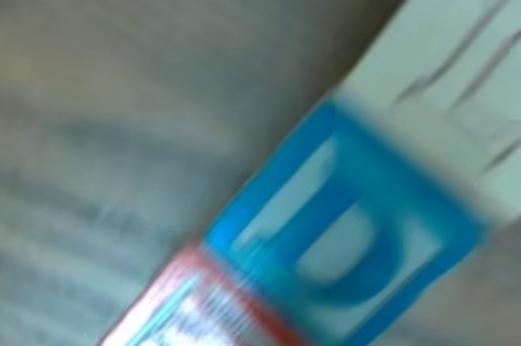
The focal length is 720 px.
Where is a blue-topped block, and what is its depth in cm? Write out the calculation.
Location: (340, 231)
Edge pixels: (267, 162), (413, 298)
Apparent size = sqrt((413 - 267)^2 + (298 - 162)^2) = 200 px
True size ≈ 2.9 cm
Distance from the camera = focal length * true size / apparent size = 720 * 2.9 / 200 = 10.4 cm
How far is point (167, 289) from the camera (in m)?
0.114
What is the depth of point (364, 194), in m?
0.101
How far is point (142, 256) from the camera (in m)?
0.147
